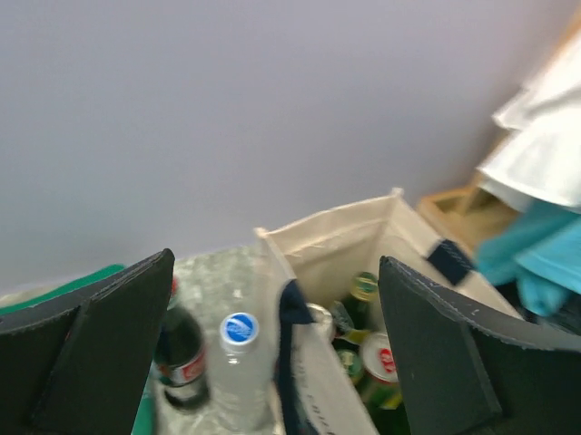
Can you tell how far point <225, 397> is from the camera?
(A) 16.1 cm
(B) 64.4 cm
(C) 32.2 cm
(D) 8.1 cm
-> (C) 32.2 cm
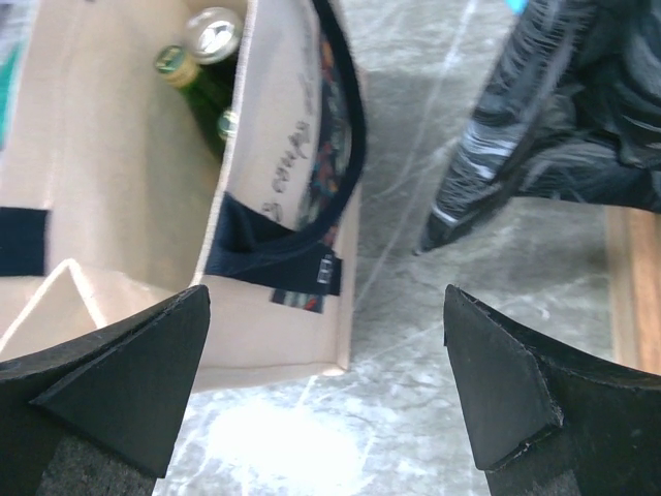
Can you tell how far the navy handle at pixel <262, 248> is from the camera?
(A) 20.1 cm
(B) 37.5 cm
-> (A) 20.1 cm
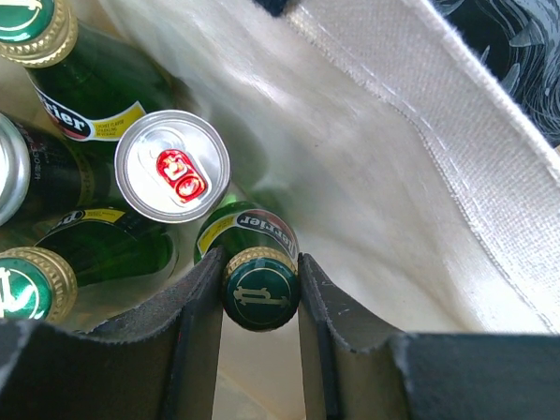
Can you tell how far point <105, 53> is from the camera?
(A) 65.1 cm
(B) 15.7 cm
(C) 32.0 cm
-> (B) 15.7 cm
